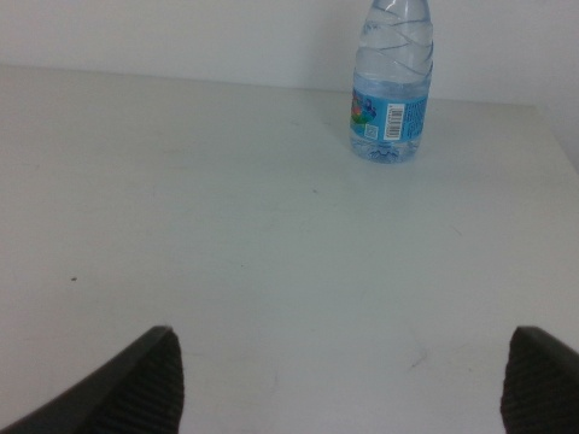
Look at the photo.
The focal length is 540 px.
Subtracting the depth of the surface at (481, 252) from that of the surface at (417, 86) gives 74 mm.
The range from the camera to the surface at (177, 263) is 353 mm.
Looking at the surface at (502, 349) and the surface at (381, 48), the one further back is the surface at (381, 48).
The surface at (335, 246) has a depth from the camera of 373 mm.
